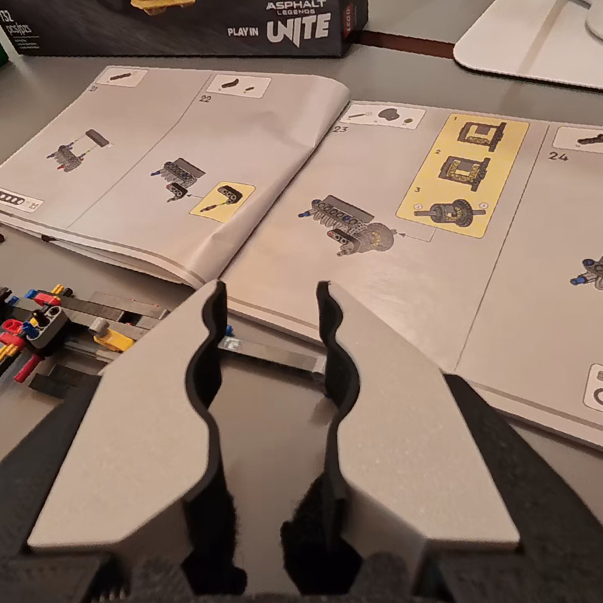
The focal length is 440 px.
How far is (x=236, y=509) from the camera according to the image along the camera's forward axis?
17.5 cm

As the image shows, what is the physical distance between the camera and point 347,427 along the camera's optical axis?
0.080 meters

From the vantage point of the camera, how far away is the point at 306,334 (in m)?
0.216

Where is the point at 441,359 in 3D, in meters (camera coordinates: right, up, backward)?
(0.062, -0.028, -0.199)

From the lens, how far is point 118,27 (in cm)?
42.5

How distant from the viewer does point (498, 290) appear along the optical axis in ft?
0.709

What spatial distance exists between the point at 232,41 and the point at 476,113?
22.4 centimetres

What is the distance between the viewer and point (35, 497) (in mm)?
64

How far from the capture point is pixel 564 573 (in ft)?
0.192

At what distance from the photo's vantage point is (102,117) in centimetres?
37.9

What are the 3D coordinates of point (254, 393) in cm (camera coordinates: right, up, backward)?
(-2.3, -4.5, -20.6)

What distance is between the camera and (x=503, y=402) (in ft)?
0.602

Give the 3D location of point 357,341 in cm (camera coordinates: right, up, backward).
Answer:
(1.3, -1.0, -10.5)

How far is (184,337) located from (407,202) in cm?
18.9
